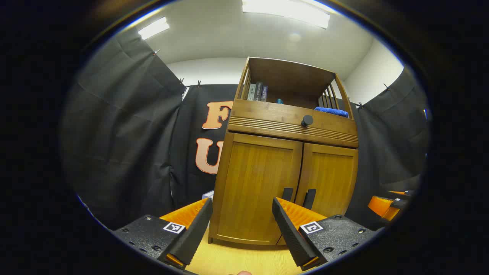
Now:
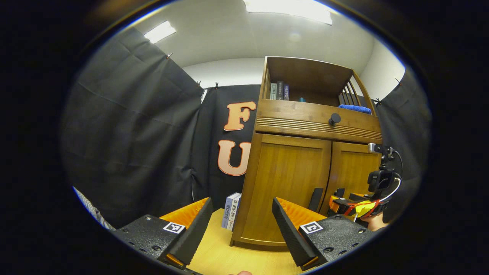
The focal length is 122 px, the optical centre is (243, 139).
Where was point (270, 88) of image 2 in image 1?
[249, 89]
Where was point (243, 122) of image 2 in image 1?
[221, 121]
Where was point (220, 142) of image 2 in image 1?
[198, 140]
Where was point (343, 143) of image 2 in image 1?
[314, 144]
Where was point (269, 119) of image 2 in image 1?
[242, 119]
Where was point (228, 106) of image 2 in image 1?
[208, 104]
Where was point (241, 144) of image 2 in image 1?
[218, 143]
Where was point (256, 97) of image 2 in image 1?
[234, 97]
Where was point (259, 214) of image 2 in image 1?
[231, 211]
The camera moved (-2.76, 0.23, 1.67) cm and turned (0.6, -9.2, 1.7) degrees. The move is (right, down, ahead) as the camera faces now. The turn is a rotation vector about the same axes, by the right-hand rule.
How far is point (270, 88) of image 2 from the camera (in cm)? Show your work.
Same point in image 1: (249, 89)
Lens distortion: too large to triangulate
Estimated depth: about 67.0 cm
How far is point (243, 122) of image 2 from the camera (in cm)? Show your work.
Same point in image 1: (221, 121)
Lens distortion: small
Without the rotation = (221, 121) rotated by (-0.6, 9.2, -1.7) degrees = (240, 123)
Parallax in x = 240 - 243 = -3 px, too small to triangulate
Estimated depth: about 101.9 cm
